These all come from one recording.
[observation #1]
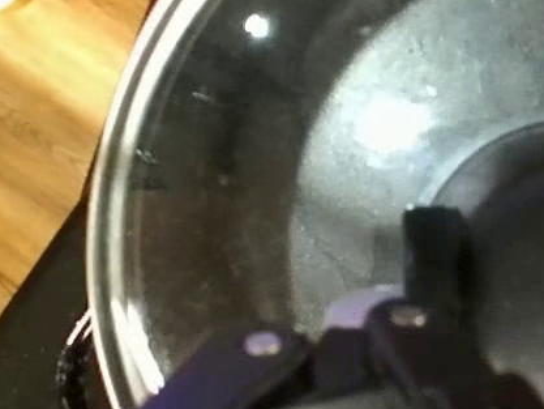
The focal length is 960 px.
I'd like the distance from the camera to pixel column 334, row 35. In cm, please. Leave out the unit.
21.7
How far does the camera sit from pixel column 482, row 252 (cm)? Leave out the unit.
16.0
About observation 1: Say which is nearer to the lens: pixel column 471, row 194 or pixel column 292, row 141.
pixel column 471, row 194
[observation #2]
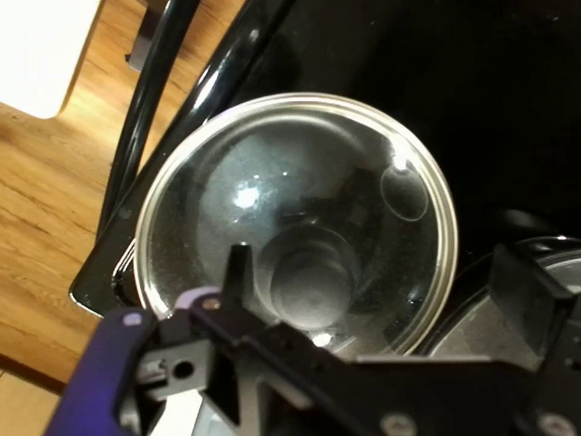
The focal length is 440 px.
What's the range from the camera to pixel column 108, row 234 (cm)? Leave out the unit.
34.2
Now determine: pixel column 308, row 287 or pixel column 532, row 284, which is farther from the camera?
pixel column 308, row 287
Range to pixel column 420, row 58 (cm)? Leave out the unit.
33.5
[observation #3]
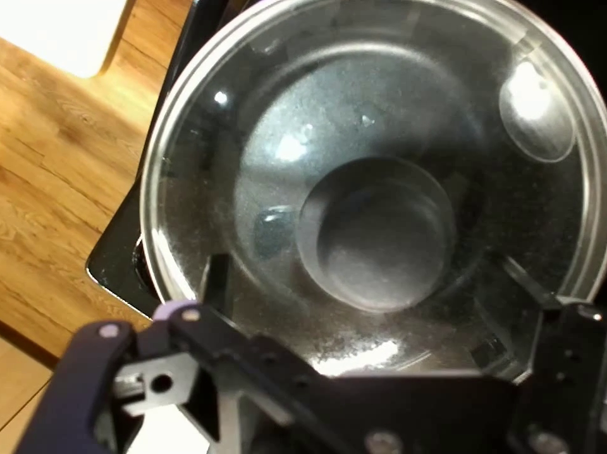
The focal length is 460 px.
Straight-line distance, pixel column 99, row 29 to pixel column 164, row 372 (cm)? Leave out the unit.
34.2
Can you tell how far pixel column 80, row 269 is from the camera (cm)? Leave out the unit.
123.5
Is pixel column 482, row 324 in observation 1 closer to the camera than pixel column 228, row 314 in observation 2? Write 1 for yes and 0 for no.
0
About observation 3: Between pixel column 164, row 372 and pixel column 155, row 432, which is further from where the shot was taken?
pixel column 155, row 432
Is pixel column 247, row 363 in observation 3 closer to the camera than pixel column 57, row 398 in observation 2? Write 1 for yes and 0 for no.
1
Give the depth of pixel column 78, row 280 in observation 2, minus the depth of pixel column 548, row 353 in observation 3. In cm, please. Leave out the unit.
24.8
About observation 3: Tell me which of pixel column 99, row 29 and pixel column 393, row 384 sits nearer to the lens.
pixel column 393, row 384
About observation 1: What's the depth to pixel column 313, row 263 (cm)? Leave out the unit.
23.1
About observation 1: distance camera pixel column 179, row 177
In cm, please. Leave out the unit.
22.2
